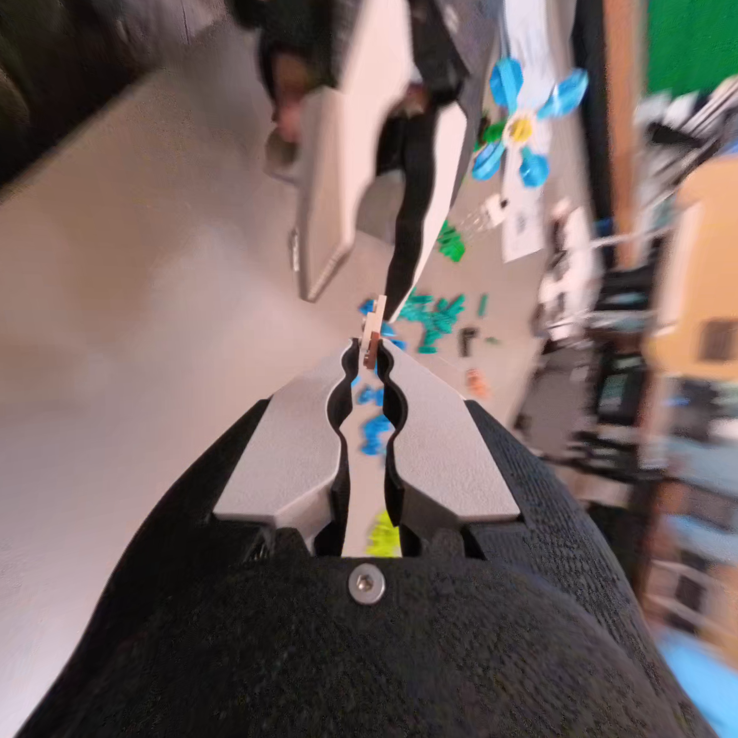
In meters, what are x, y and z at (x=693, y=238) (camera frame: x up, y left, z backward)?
(0.206, -0.514, -0.490)

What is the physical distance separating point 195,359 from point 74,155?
11.4 centimetres

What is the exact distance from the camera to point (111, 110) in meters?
0.156

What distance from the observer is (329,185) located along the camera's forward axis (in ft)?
0.336

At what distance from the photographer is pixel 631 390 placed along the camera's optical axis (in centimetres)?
161.8

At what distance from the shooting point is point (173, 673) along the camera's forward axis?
0.041 meters

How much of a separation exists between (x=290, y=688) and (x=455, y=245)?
0.991ft

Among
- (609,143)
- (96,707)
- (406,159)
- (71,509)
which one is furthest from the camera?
(609,143)

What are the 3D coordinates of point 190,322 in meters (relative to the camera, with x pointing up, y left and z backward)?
(0.029, 0.113, -0.195)

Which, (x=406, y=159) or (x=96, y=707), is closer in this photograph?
(x=96, y=707)

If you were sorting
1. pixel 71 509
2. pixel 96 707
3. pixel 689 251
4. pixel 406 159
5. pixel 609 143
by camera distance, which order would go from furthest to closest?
pixel 609 143 → pixel 689 251 → pixel 71 509 → pixel 406 159 → pixel 96 707

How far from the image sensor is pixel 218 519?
6.4cm

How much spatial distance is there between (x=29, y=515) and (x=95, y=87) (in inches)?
10.13

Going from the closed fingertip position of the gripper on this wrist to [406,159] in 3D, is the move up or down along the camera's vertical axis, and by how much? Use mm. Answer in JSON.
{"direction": "up", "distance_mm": 84}

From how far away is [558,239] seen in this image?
0.545 meters

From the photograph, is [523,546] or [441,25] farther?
[441,25]

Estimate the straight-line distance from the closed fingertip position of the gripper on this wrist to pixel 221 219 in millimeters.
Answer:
132

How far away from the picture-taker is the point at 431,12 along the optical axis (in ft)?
0.363

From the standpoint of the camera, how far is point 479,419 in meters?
0.088

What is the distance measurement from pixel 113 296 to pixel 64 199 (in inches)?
1.88

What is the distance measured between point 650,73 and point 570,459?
5.962 feet

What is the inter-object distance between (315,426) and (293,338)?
16.9 centimetres

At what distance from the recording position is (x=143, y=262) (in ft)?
0.574

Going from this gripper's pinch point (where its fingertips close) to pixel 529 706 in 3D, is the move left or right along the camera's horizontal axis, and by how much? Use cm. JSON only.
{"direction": "right", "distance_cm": 2.0}

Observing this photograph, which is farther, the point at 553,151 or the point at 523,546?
the point at 553,151

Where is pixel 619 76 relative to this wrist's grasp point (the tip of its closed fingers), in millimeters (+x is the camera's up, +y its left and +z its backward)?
(450, -398, -338)

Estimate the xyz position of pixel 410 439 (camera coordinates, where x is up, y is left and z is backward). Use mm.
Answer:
(-19, -11, -82)
